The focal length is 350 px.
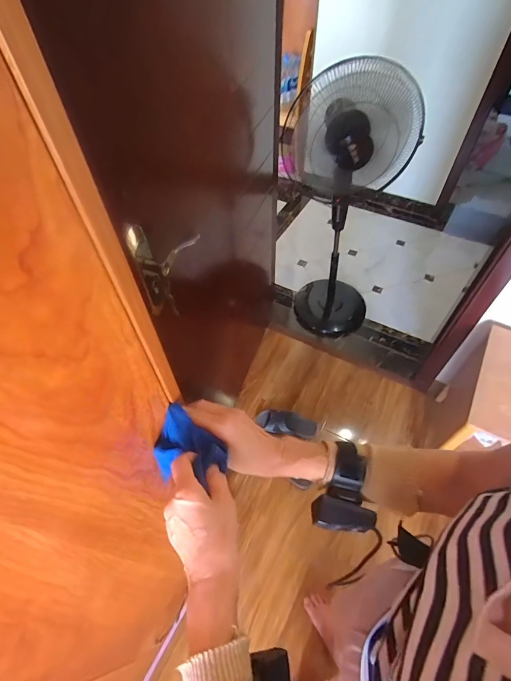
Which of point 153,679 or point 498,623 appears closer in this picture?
point 498,623

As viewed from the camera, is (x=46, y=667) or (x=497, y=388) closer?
(x=46, y=667)

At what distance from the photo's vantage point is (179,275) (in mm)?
2244

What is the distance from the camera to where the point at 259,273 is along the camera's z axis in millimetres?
2248

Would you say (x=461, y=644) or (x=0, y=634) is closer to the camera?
(x=461, y=644)

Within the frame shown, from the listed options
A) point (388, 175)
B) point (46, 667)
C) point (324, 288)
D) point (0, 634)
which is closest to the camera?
point (0, 634)

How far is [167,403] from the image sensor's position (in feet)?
1.486

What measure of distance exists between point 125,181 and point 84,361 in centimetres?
191.8

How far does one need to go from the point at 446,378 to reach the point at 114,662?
140.9 centimetres

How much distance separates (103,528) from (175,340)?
171.8 cm

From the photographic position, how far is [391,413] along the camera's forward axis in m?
1.560

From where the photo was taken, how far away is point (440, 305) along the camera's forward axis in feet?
6.856

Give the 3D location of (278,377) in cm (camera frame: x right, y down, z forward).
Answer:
(10.8, 17.3, 166.7)

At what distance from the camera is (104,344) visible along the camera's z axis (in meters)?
0.304

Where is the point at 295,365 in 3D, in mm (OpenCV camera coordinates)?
(189, 118, 1691)

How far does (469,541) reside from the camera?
0.256 meters

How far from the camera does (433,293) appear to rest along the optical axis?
83.44 inches

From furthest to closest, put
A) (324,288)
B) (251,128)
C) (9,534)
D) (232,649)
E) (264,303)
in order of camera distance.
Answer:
1. (264,303)
2. (324,288)
3. (251,128)
4. (9,534)
5. (232,649)

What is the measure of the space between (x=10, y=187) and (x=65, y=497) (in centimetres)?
28.6

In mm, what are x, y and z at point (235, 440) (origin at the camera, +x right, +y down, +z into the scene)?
(-24, 117, 411)

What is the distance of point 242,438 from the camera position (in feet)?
1.349

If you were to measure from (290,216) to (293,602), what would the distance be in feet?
7.285

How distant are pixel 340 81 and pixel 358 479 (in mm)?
984
